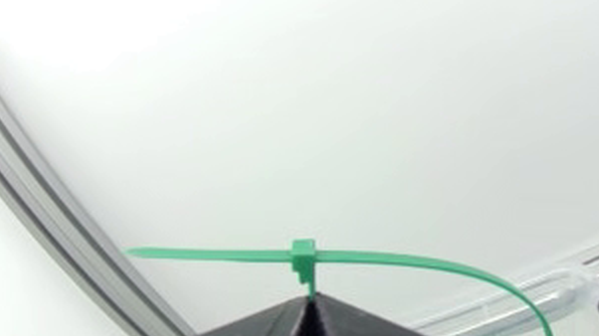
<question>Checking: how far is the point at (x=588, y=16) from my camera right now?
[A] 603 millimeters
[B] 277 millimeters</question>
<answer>[B] 277 millimeters</answer>
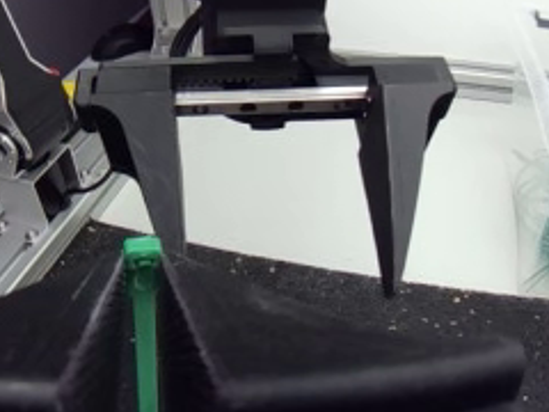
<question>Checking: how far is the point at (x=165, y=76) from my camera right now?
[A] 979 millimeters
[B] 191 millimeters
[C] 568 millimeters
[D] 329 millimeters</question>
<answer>[B] 191 millimeters</answer>
